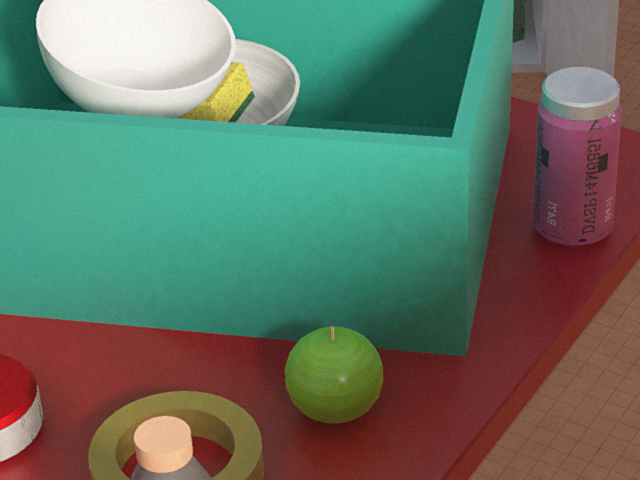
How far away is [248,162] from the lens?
1.128m

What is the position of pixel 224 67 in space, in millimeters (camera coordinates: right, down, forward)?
(-68, -123, 1229)

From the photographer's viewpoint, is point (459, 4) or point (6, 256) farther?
point (459, 4)

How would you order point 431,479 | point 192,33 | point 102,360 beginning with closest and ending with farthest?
point 431,479 → point 102,360 → point 192,33

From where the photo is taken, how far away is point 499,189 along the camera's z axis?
4.442 feet

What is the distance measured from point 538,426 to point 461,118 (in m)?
1.045

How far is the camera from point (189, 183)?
3.765ft

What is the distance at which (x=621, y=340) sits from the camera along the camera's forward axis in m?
2.232

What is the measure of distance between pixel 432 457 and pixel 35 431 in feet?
0.857

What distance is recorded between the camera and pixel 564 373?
2183 millimetres

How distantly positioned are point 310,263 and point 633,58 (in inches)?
69.30

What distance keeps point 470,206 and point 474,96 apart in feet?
0.244

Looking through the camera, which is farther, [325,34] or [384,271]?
[325,34]

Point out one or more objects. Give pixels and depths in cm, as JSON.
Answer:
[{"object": "jar", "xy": [577, 156], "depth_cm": 123.4}]

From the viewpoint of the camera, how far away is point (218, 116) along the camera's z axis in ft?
4.182

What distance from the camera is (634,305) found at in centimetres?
229.0

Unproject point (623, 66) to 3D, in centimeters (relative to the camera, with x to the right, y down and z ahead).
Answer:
(49.5, -28.3, 280.0)

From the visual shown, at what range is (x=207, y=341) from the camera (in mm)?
1214
